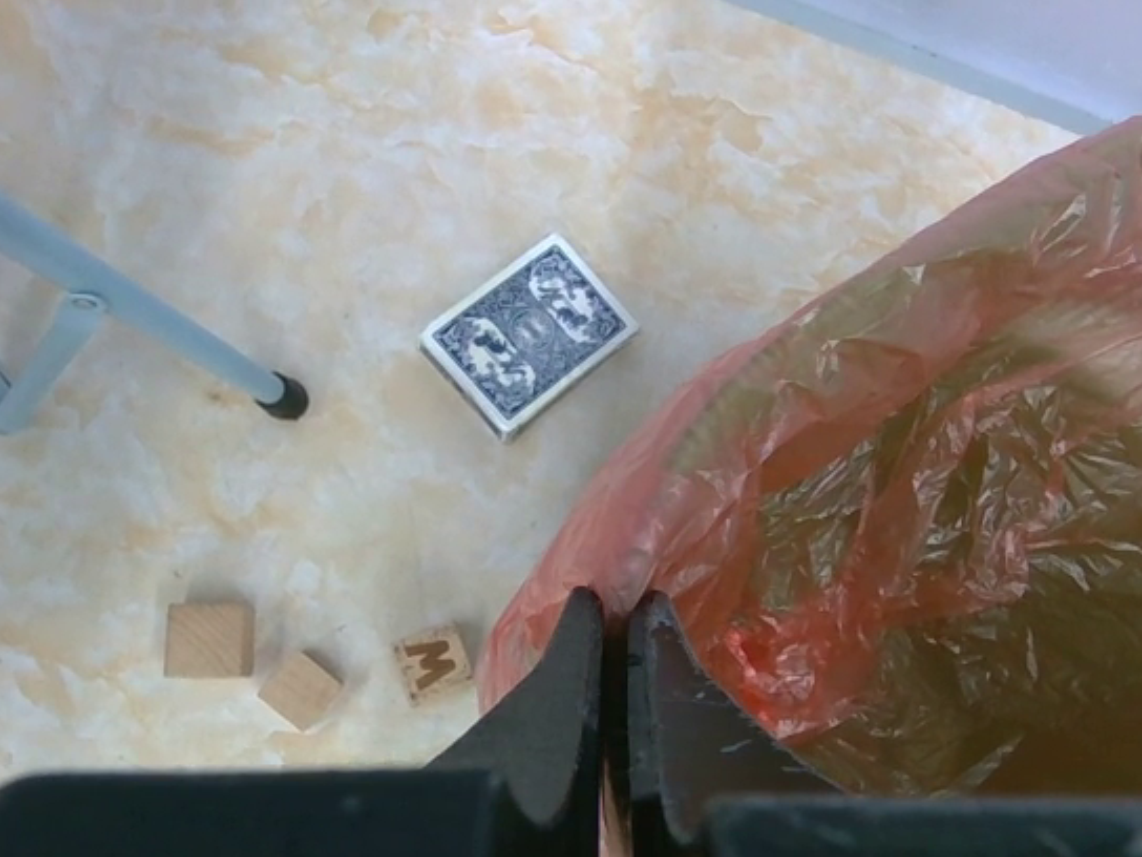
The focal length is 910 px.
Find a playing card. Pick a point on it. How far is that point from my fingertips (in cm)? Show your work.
Where the fingertips would meet: pixel (623, 614), depth ≈ 14.9 cm
Playing card: pixel (525, 337), depth ≈ 44.4 cm
Ahead = object depth − fingertip depth = 44.4 − 14.9 = 29.5 cm
Right of the fingertips ≈ -4.8 cm
Down from the fingertips ≈ -9.7 cm
Distance = √(ahead² + right² + down²) = √(29.5² + (-4.8)² + (-9.7)²) = 31.4 cm
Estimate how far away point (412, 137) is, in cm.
46.9
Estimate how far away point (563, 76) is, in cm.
49.7
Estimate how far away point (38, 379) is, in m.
0.32
